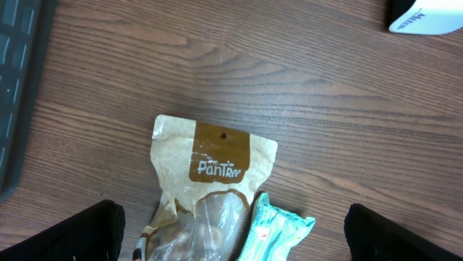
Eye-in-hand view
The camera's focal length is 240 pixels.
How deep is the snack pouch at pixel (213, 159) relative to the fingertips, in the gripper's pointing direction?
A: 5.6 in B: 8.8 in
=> A
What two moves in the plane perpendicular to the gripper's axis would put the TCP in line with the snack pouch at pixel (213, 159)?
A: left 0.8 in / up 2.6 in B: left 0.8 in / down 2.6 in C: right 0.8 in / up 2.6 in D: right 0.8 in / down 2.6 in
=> B
